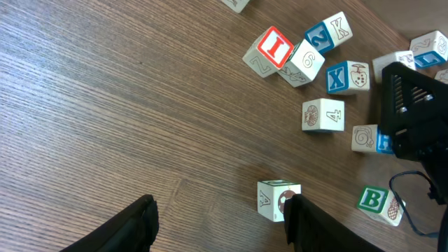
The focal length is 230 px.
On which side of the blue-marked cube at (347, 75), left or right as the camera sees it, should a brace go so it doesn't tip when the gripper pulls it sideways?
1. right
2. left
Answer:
2
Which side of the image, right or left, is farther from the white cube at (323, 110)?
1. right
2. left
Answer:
2
